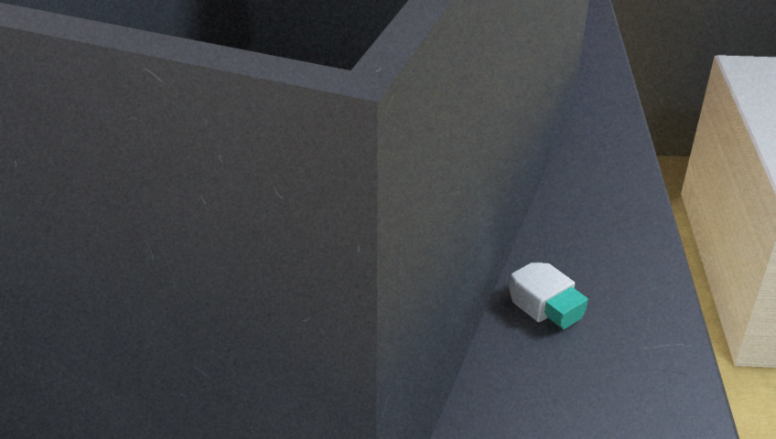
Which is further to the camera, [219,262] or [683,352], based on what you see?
[683,352]

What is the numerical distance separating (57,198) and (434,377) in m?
0.138

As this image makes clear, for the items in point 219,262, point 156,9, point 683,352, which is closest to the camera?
point 219,262

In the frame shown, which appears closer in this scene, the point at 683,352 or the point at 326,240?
the point at 326,240

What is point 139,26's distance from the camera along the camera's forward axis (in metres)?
0.454

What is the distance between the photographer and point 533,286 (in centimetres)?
39.2

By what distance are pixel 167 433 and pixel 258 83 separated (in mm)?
141

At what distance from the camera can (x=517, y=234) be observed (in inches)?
17.19

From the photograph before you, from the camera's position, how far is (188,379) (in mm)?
282

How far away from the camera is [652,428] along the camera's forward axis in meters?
0.351

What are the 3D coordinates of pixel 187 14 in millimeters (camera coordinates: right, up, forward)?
(-102, 104, 493)

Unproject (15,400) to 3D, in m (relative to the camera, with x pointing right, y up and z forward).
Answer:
(-0.125, -0.060, 0.325)

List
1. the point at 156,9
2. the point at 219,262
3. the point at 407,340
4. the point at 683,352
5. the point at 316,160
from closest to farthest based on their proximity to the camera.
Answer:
the point at 316,160
the point at 219,262
the point at 407,340
the point at 683,352
the point at 156,9

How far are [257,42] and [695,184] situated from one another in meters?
1.426

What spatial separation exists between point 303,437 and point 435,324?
2.24 inches

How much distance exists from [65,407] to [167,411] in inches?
1.68

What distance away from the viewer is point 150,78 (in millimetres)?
219

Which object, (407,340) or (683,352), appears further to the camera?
(683,352)

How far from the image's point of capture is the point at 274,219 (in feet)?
0.760

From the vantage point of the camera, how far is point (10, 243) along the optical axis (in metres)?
0.275

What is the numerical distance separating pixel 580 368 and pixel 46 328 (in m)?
0.196

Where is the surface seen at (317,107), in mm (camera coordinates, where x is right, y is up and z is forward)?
(-15, 24, 207)

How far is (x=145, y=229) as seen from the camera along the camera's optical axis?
250 millimetres
